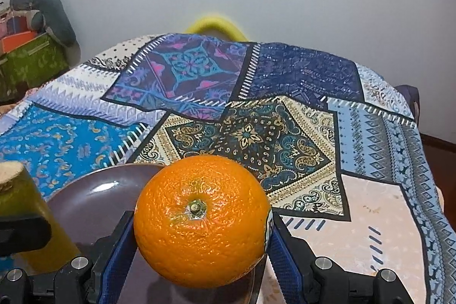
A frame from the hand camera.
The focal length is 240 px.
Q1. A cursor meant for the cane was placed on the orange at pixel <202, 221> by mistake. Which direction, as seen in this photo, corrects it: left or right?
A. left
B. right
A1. A

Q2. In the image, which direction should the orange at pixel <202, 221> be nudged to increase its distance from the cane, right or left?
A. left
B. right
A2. B

